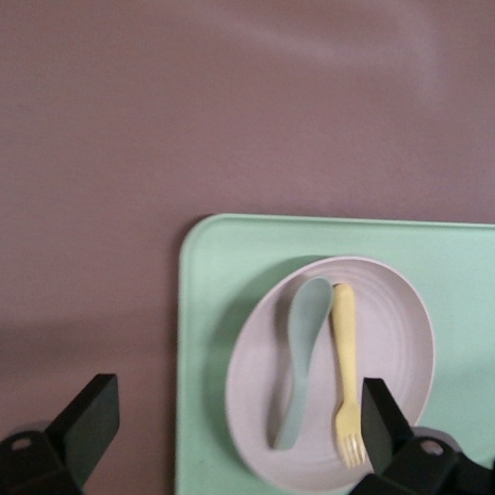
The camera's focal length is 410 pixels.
1. In the wrist camera image, what side-to-side and up-down translation aligns the tool tip with the tray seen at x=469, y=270 in centimeters? Count right and up as positive.
(+21.6, +1.3)
2. Give me the in-plane correction for aiming the gripper at the spoon. Answer in centimeters. Use signs: + is right and up.
(+4.5, +0.2)
3. Relative to the gripper's current aim, how far over and up or down is the fork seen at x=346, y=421 in centimeters? Positive means right and up.
(+7.9, -10.5)
4. Operator check: the plate seen at x=396, y=351 left or right of TCP?
right
5. Question for the scene: gripper goes 11 centimetres ahead in its facing direction — is the plate seen at x=396, y=351 still beyond it? Return a boolean.
true
